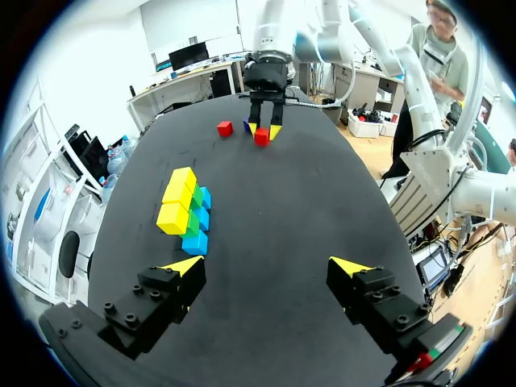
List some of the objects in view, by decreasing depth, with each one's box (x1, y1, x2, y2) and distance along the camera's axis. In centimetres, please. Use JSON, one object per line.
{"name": "white plastic box", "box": [347, 110, 383, 138], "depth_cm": 150.7}
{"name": "clear plastic bottle", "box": [121, 135, 138, 158], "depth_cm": 129.5}
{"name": "white desk", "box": [335, 62, 405, 114], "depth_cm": 128.4}
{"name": "blue cube", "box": [201, 187, 211, 210], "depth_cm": 28.8}
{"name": "blue cube", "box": [194, 206, 210, 231], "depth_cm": 25.7}
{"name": "green cube", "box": [190, 184, 203, 209], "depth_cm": 25.1}
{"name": "yellow cube", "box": [169, 167, 197, 194], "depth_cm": 22.6}
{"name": "blue cube", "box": [182, 231, 208, 256], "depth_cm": 22.2}
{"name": "green cube", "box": [181, 210, 200, 238], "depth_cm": 21.9}
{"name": "yellow cube", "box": [162, 183, 193, 211], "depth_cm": 20.5}
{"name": "yellow cube", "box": [156, 202, 189, 235], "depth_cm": 18.3}

